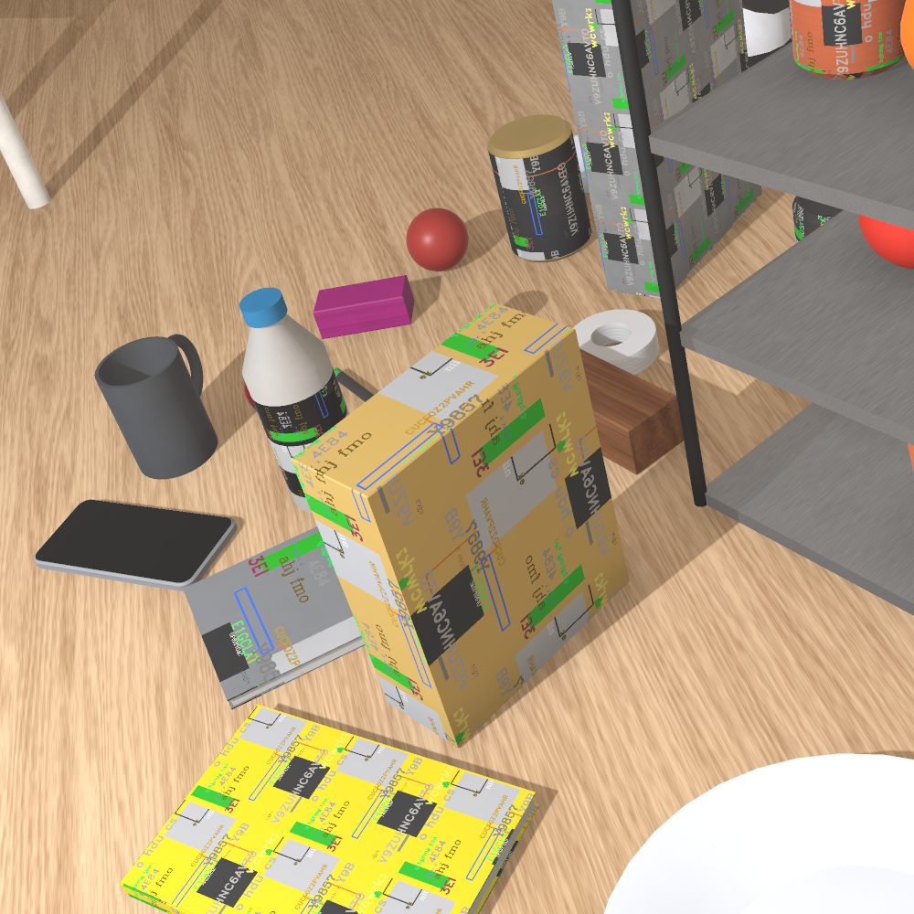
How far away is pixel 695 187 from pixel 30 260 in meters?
0.74

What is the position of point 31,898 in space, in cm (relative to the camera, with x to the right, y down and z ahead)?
(-24.6, 25.5, 76.6)

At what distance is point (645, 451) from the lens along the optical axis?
92.4 cm

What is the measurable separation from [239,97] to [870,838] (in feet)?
4.23

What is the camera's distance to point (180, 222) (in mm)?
1425

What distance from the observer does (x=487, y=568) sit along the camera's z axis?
2.439 feet

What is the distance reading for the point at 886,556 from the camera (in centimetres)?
80.3

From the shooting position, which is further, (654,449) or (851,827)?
(654,449)

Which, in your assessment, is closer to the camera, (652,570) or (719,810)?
(719,810)

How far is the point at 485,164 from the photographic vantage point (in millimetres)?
1361

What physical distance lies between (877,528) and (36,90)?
4.809ft

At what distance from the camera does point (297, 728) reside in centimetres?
80.4

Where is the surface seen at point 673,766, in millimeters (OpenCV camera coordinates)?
(119, 171, 733)

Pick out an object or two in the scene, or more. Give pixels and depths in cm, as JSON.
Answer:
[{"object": "phone", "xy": [136, 544], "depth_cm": 99.0}, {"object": "bottle", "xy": [288, 382], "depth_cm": 90.7}]

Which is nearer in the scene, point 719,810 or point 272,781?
point 719,810

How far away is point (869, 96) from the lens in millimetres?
701

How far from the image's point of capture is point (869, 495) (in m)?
0.85

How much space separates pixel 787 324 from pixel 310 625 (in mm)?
360
